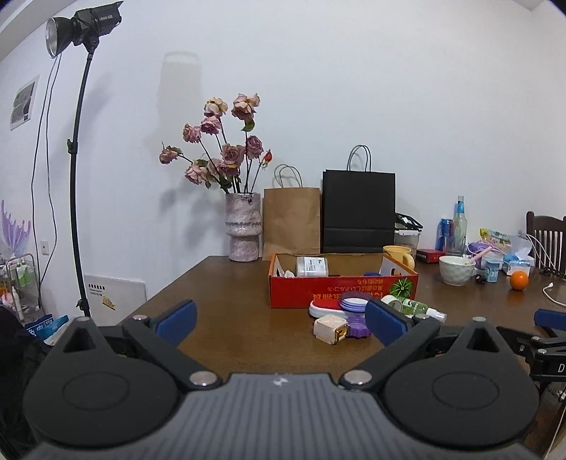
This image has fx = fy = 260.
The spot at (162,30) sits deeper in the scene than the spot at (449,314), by 44.3 cm.
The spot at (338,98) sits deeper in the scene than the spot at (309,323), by 45.6 cm.
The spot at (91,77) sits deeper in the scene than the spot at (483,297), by 43.4 cm.
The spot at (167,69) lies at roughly 95.0 cm from the camera.
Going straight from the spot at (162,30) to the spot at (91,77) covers 47.9 cm.
